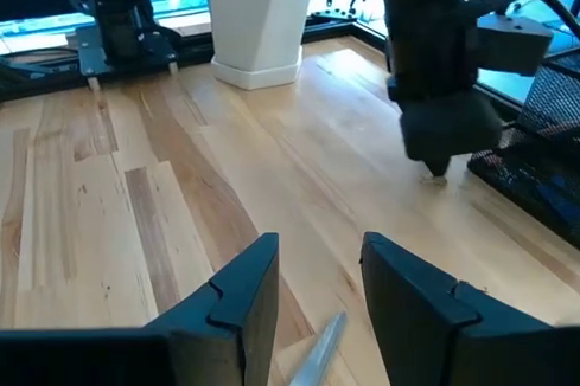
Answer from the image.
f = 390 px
### does the tool need to go right to center on the white pot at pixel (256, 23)
Return a boolean.
false

### how far up or down should you move the gripper, in its own frame, to line up on the white pot? Spell it out.
up by seven centimetres

### how far ahead of the gripper tips is the white pot along its axis
Spell it out.
thirty-nine centimetres

